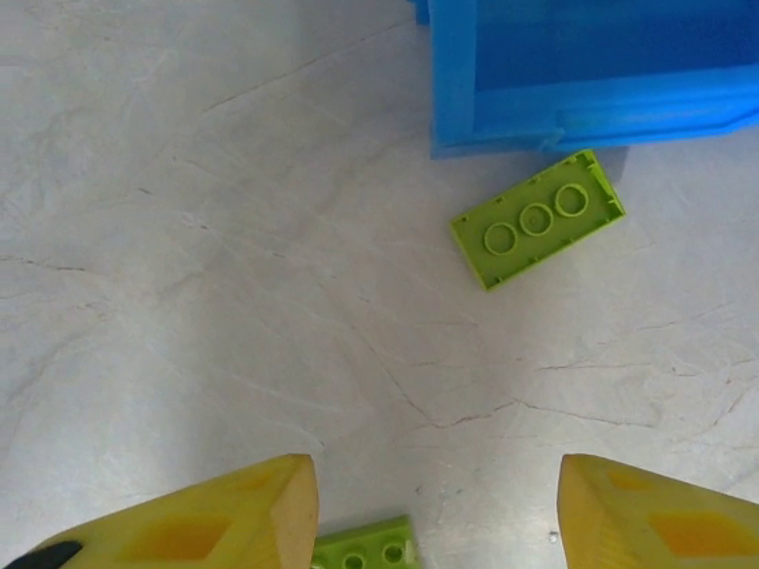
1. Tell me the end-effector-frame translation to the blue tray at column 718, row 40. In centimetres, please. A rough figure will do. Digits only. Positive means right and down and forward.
+12, -6, +18
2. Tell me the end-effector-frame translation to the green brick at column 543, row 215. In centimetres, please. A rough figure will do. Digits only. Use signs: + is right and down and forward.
+4, +0, +14
